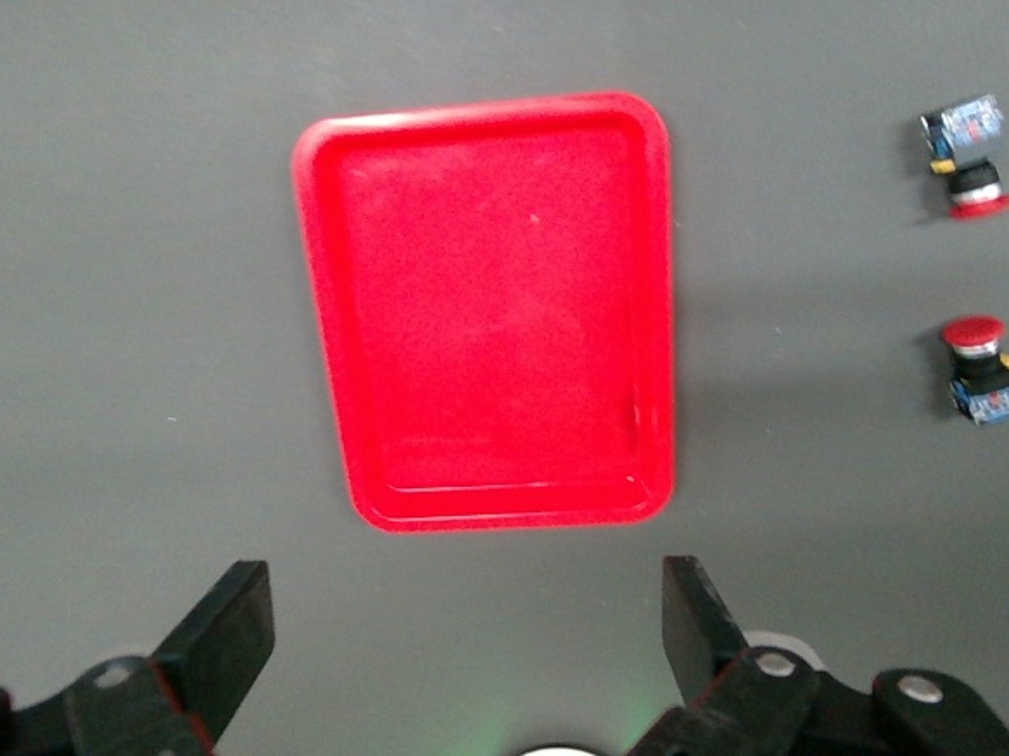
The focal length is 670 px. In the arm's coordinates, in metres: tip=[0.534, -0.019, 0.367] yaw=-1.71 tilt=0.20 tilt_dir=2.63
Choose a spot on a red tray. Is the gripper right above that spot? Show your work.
Red tray: at (368, 508)
Going straight down, the gripper lands at: (532, 300)
Offset right in the image ≈ -0.138 m
Offset up in the image ≈ -0.174 m
Image right, in the arm's axes = (cos(yaw), sin(yaw)) = (cos(-1.71), sin(-1.71)) = (-0.139, -0.990)
Image up, in the arm's axes = (-sin(yaw), cos(yaw)) = (0.990, -0.139)
Move = offset right × image right + offset up × image up = -0.138 × (-0.139, -0.990) + (-0.174) × (0.990, -0.139) = (-0.153, 0.161) m
Goal = tip + move = (0.534, -0.019) + (-0.153, 0.161) = (0.381, 0.142) m
Length of the move = √((-0.153)² + 0.161²) = 0.222 m
Lined up (within 0.02 m)? 0.222 ≥ 0.02, so no
